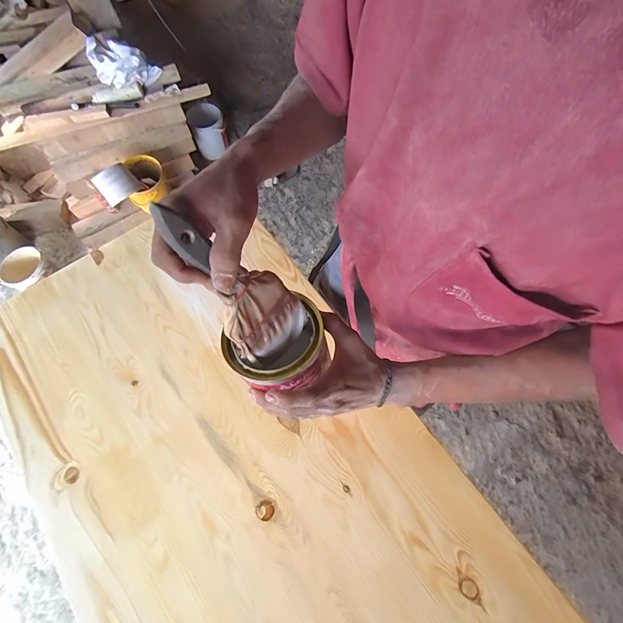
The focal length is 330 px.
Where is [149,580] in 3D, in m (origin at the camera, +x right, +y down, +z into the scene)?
(-0.245, 0.408, 0.504)

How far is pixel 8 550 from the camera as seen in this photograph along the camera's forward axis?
47.09 inches

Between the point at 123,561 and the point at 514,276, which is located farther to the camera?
the point at 123,561

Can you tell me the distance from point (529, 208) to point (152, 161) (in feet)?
5.341

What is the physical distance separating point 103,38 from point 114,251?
1.178m

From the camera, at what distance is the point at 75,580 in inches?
19.99

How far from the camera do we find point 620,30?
123 millimetres

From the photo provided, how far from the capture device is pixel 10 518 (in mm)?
1230

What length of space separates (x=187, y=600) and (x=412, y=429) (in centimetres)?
43.3

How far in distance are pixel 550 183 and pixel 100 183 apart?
1443mm

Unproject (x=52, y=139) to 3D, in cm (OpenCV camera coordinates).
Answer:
(-105.1, -69.7, 134.9)

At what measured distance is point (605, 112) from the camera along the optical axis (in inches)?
5.42

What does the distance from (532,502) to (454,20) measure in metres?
1.495

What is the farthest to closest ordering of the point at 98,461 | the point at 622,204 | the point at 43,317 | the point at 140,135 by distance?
the point at 140,135
the point at 43,317
the point at 98,461
the point at 622,204

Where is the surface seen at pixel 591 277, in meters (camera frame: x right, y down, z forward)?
(0.161, -0.020, 0.191)

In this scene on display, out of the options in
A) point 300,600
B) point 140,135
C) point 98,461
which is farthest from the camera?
point 140,135

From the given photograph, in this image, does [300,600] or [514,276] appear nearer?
[514,276]

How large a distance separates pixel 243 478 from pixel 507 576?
42.9cm

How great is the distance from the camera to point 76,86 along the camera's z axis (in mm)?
1346

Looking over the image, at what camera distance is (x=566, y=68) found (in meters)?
0.140

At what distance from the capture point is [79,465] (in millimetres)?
558

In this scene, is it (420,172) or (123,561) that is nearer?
(420,172)

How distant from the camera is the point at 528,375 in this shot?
34.4 cm
